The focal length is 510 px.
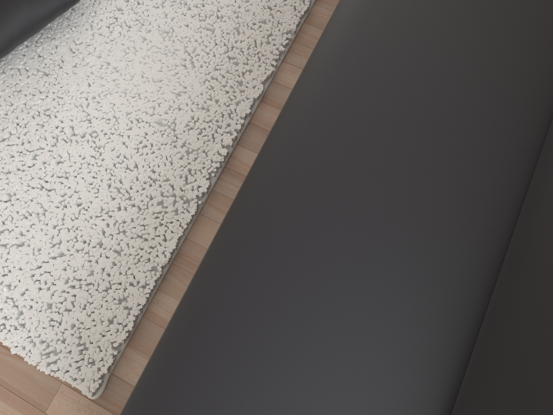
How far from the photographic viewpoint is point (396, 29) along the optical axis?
1207 millimetres

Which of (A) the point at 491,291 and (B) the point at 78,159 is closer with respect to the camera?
(A) the point at 491,291

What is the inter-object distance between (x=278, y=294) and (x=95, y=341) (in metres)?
0.71

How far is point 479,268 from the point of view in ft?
3.50

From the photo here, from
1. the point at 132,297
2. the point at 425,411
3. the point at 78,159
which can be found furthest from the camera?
the point at 78,159

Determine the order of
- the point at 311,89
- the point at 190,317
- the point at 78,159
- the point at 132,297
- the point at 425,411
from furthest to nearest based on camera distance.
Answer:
the point at 78,159 > the point at 132,297 > the point at 311,89 > the point at 190,317 > the point at 425,411

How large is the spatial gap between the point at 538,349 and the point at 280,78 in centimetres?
115

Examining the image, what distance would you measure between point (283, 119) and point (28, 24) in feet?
3.50

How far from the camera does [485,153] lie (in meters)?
1.12

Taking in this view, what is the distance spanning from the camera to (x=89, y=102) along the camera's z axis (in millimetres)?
1700

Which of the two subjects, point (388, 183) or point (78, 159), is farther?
point (78, 159)

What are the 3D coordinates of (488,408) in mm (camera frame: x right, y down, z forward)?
(361, 340, 923)

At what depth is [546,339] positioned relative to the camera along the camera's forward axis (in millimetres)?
884

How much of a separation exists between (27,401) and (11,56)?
1.12m

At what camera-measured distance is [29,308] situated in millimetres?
1549

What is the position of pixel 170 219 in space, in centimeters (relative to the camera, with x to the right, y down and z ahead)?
(-33, 3, 159)

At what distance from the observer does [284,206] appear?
1.12 metres

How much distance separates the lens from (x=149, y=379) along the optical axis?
107 cm

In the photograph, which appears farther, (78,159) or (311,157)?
(78,159)

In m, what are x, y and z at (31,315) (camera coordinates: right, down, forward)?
(-0.72, 0.31, 1.54)

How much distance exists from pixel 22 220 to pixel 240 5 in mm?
1014

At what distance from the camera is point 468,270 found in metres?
1.07

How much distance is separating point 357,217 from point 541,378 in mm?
430
